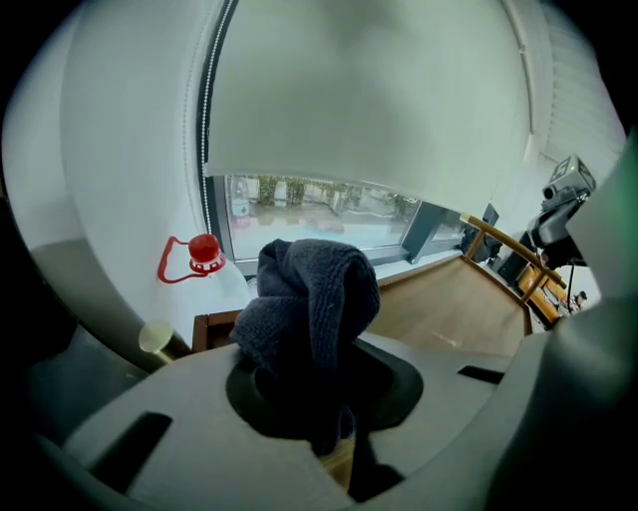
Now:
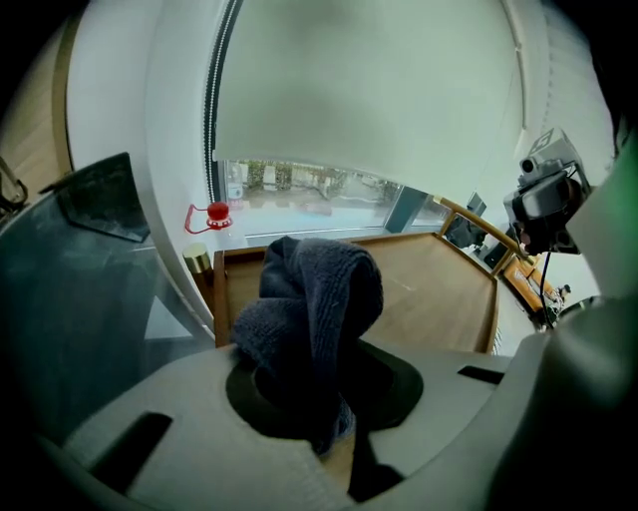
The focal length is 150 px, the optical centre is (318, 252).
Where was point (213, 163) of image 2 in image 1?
[207, 179]
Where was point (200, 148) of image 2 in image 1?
[191, 161]
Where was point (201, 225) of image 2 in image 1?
[182, 268]
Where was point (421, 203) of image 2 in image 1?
[440, 219]
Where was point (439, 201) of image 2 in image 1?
[466, 219]
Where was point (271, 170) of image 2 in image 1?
[281, 185]
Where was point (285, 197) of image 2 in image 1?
[295, 213]
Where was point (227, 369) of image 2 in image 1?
on the gripper
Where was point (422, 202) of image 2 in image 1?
[442, 218]
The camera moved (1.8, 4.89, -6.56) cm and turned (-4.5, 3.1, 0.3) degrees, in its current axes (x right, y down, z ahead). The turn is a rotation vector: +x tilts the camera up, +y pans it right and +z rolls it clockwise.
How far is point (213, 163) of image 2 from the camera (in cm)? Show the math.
Same point in image 1: (207, 179)
Lens distortion: too large to triangulate
Estimated depth ≈ 27.0 cm
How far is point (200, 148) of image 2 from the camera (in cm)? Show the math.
Same point in image 1: (191, 161)
Lens distortion: too large to triangulate
Estimated depth ≈ 21.7 cm
